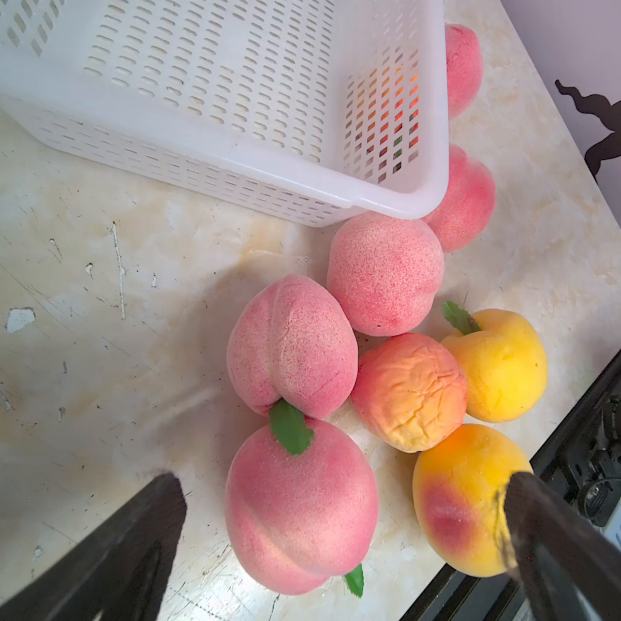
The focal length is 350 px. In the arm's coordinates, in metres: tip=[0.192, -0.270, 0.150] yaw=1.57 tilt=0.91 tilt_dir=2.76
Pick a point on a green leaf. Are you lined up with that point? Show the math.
Green leaf: pixel (293, 434)
Where the gripper would land if lowered vertically: (272, 471)
Offset right in the image ≈ 0.008 m
Offset up in the image ≈ 0.015 m
Image right, in the arm's axes = (cos(yaw), sin(yaw)) = (cos(1.57), sin(1.57)) = (0.001, 1.000)
Image up, in the arm's axes = (-sin(yaw), cos(yaw)) = (-1.000, 0.001)
Move = offset right * image right + offset up * image up = 0.008 * (0.001, 1.000) + 0.015 * (-1.000, 0.001) = (-0.015, 0.008) m
Target = tip + move = (0.192, -0.270) + (-0.015, 0.008) = (0.177, -0.262) m
Length of the move = sqrt((-0.015)^2 + 0.008^2) = 0.017 m
Lined up (within 0.02 m)? 0.017 < 0.02, so yes
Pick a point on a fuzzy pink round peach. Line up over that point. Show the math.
Fuzzy pink round peach: pixel (293, 343)
Where the gripper would land if lowered vertically: (272, 471)
Offset right in the image ≈ 0.006 m
Offset up in the image ≈ 0.054 m
Image right, in the arm's axes = (cos(yaw), sin(yaw)) = (cos(1.57), sin(1.57)) = (0.001, 1.000)
Image up, in the arm's axes = (-sin(yaw), cos(yaw)) = (-1.000, 0.001)
Move = offset right * image right + offset up * image up = 0.006 * (0.001, 1.000) + 0.054 * (-1.000, 0.001) = (-0.054, 0.006) m
Target = tip + move = (0.192, -0.270) + (-0.054, 0.006) = (0.138, -0.264) m
Length of the move = sqrt((-0.054)^2 + 0.006^2) = 0.054 m
Lined up already (within 0.02 m)? 0.054 >= 0.02, so no
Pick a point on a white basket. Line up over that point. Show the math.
White basket: pixel (259, 102)
Where the gripper would land if lowered vertically: (272, 471)
Offset right in the image ≈ -0.013 m
Offset up in the image ≈ 0.250 m
Image right, in the arm's axes = (cos(yaw), sin(yaw)) = (cos(1.57), sin(1.57)) = (0.001, 1.000)
Image up, in the arm's axes = (-sin(yaw), cos(yaw)) = (-1.000, 0.001)
Move = offset right * image right + offset up * image up = -0.013 * (0.001, 1.000) + 0.250 * (-1.000, 0.001) = (-0.250, -0.013) m
Target = tip + move = (0.192, -0.270) + (-0.250, -0.013) = (-0.058, -0.283) m
Length of the move = sqrt((-0.250)^2 + (-0.013)^2) = 0.250 m
Lined up already (within 0.02 m)? 0.250 >= 0.02, so no
